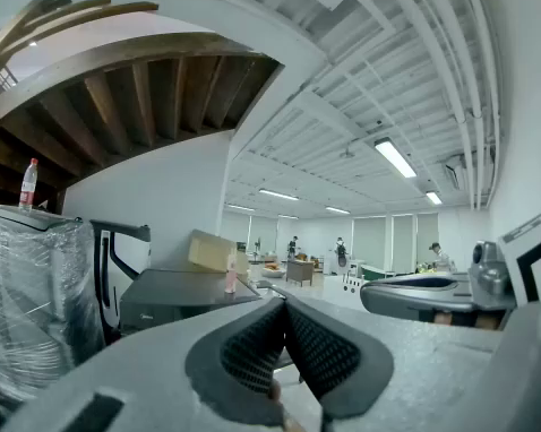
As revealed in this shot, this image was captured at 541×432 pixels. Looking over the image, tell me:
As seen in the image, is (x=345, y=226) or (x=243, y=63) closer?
(x=243, y=63)

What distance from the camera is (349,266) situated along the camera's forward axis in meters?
5.04

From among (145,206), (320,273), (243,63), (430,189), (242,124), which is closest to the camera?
(243,63)

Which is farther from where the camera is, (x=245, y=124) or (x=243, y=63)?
(x=245, y=124)

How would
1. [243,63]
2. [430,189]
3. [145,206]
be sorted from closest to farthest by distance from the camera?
[243,63] < [145,206] < [430,189]

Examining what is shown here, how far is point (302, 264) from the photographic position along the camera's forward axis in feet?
16.34

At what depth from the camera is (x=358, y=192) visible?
4.25 meters

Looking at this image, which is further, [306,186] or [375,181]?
[306,186]

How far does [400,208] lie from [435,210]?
1.10 meters

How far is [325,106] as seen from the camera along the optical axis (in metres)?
1.56

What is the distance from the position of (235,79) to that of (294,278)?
513.3 centimetres

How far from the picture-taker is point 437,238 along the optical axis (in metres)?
3.67

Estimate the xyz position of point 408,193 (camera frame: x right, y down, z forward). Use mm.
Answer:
(3512, -563, 3602)

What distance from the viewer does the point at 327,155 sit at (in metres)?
2.73

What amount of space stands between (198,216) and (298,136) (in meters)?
1.76

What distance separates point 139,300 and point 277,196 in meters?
4.41

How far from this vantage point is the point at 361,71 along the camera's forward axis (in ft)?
3.66

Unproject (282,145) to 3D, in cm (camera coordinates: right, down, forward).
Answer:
(18.3, -114.8, 264.3)

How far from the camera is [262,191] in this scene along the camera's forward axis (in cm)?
443.3

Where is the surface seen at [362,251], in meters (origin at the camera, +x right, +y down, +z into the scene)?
(3.044, 1.200, 5.157)

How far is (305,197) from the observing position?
5.07m

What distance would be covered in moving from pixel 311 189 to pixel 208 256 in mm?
3646

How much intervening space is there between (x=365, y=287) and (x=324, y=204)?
5.52 m
